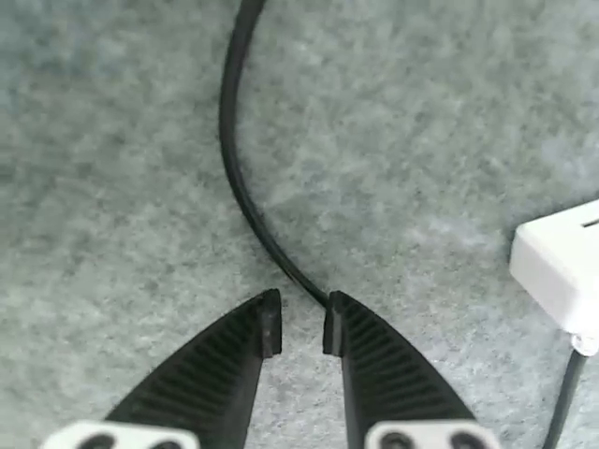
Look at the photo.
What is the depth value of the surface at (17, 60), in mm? 77
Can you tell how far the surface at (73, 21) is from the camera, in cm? 8
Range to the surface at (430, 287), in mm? 139
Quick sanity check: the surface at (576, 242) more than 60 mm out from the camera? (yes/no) yes
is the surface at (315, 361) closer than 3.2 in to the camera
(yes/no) no
